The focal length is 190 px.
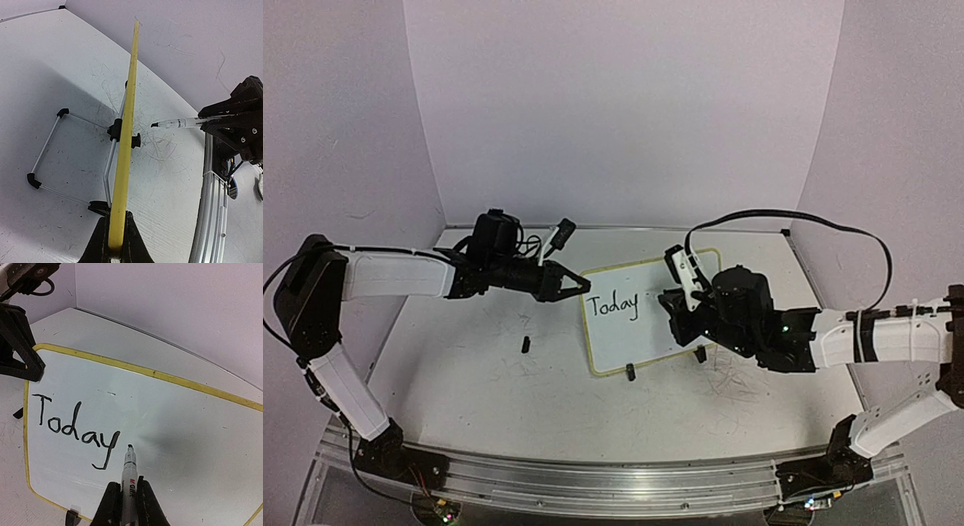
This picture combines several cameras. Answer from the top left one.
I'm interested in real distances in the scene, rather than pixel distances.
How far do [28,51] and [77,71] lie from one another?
5.32 inches

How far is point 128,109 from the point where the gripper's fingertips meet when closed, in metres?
0.065

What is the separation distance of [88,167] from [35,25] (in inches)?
17.59

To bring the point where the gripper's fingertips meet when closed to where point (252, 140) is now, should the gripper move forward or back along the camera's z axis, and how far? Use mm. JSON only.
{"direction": "forward", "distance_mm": 98}

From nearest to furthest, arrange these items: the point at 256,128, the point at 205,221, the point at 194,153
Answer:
the point at 256,128 → the point at 205,221 → the point at 194,153

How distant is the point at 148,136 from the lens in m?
0.440

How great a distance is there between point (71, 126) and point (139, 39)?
466mm

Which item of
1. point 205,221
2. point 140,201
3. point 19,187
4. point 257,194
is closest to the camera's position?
point 19,187

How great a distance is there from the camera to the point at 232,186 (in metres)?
0.529

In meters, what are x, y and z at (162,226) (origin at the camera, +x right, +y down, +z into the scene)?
(0.061, 0.181, 0.323)

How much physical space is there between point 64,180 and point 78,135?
92mm

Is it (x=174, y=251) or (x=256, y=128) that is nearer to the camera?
(x=256, y=128)

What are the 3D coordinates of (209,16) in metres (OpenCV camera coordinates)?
(0.263, -0.374, 0.500)

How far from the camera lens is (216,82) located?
2.066 feet

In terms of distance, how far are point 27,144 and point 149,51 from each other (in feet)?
1.805

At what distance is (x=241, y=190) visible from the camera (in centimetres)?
57.9

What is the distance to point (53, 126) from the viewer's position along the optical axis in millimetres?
308

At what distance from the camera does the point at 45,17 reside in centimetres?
48.6

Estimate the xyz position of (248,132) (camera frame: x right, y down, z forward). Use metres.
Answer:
(0.137, 0.002, 0.190)

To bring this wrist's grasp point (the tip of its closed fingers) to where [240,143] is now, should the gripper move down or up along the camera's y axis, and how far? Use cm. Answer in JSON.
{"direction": "up", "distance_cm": 3.5}

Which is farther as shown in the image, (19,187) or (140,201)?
(140,201)

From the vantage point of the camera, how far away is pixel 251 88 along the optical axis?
0.618 ft

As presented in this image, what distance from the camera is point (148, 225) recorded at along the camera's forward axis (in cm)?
30.7

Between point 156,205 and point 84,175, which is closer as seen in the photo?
point 84,175

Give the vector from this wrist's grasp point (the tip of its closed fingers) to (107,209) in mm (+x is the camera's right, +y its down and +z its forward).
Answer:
(-29, 69, 175)

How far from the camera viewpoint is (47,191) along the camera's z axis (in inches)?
9.59

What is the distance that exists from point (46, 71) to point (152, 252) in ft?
1.375
